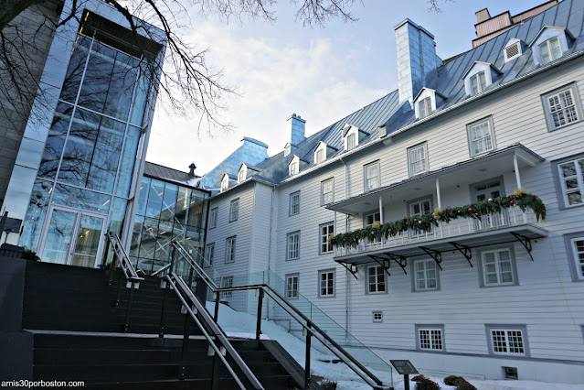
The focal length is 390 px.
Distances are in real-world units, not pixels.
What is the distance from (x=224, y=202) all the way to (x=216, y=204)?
4.44 feet

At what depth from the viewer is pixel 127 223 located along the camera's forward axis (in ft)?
49.8

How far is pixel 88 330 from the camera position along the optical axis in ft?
20.5

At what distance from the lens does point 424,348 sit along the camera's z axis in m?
15.1

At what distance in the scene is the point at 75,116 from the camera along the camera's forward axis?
49.2 feet

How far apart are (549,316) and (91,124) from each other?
17.6m

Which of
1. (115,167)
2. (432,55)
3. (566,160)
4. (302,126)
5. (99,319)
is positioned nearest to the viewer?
(99,319)

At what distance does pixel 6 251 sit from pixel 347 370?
30.9 ft

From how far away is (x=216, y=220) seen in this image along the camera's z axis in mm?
29547

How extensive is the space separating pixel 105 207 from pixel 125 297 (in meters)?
7.53

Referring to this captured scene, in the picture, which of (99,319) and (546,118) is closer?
(99,319)

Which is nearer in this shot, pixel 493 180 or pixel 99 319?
pixel 99 319

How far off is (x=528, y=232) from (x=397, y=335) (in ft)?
21.9

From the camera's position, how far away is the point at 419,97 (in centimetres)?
1838

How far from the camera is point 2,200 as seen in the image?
12.6 meters

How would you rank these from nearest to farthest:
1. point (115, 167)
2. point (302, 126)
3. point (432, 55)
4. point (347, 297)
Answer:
point (115, 167) → point (347, 297) → point (432, 55) → point (302, 126)

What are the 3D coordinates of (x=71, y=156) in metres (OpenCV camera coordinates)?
(-8.20, -1.45, 14.48)

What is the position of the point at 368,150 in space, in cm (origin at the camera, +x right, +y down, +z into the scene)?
(396, -228, 2006)

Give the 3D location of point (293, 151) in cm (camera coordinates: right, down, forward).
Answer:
(14, -324, 2902)

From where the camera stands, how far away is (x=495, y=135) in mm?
15078

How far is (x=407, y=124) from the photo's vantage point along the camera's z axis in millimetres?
18703

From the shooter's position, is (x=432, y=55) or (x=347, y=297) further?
(x=432, y=55)

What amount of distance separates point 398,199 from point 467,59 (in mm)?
8510
